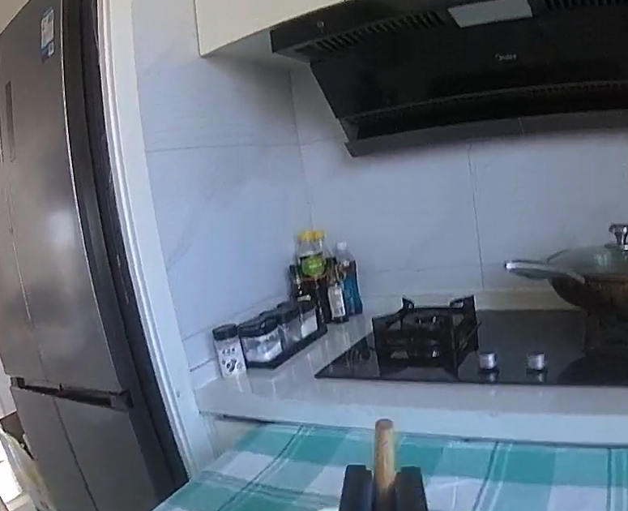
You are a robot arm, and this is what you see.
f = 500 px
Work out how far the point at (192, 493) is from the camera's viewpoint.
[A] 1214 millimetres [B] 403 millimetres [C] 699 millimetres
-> C
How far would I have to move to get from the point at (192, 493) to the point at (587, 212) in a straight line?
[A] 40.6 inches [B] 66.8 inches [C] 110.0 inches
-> A
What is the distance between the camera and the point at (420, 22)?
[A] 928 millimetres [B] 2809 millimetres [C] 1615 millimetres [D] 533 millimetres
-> A
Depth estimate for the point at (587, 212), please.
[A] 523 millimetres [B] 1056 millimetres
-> B
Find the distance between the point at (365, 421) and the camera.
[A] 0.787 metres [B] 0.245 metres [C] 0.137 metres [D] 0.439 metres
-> A
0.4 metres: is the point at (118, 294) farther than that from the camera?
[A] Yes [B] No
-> A
